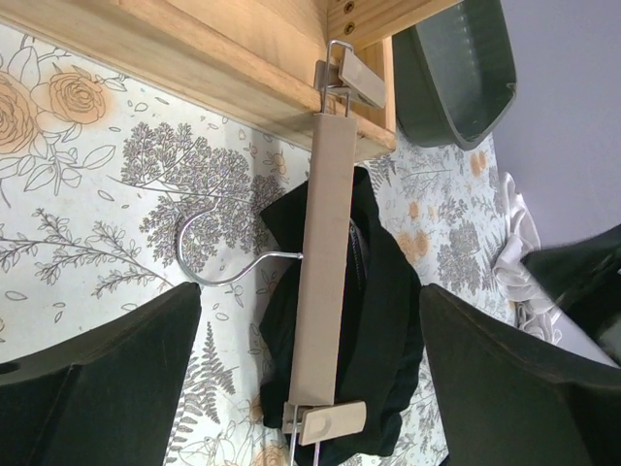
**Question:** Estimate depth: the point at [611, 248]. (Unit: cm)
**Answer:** 27.8

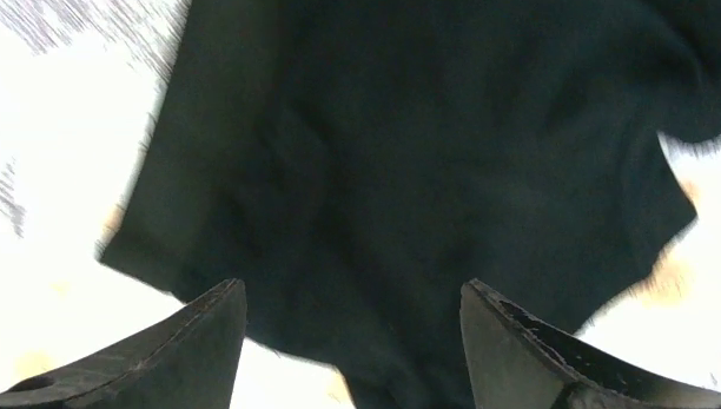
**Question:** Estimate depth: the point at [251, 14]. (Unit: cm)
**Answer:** 22.0

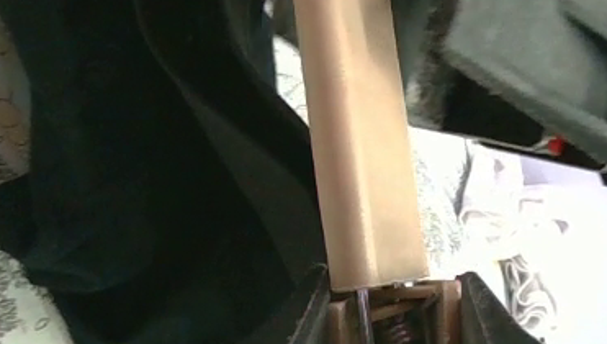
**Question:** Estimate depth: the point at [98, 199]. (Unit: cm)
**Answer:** 22.9

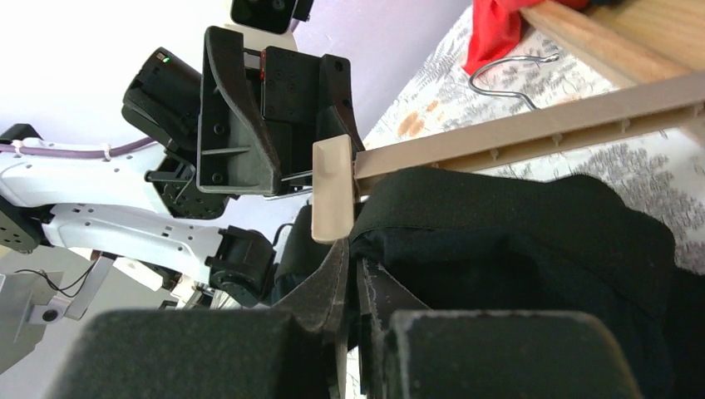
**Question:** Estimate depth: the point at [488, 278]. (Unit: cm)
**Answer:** 12.3

